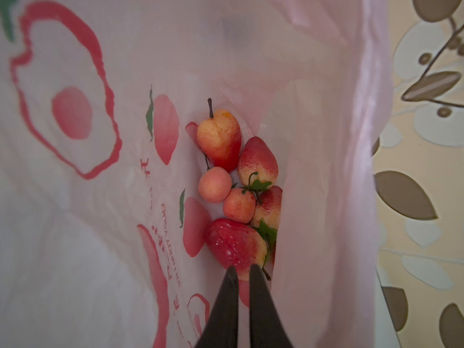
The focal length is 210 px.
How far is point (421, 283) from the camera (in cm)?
40.6
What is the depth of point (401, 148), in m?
0.391
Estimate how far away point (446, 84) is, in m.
0.328
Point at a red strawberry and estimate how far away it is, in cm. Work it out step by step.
Position in the image: (234, 243)
Edges: (218, 261), (254, 229)
Size in the image = √((254 − 218)² + (261 − 229)²) = 48 px
Real size ≈ 5.3 cm
Distance = focal length × real size / size in the image = 210 × 5.3 / 48 = 23.2 cm
